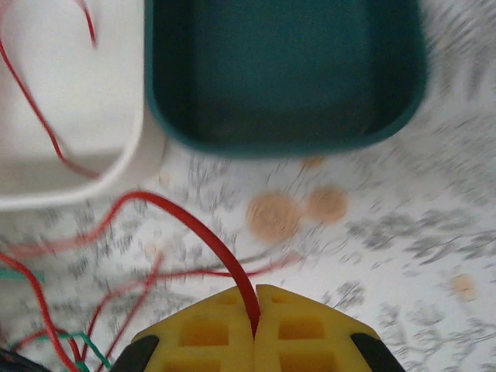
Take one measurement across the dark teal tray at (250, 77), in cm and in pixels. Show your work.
True size ≈ 15.9 cm
Opposite edges: (146, 78), (425, 78)
Apparent size = 425 − 146 = 279 px
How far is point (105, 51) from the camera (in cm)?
26.0
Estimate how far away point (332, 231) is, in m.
0.22
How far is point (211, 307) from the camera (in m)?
0.08
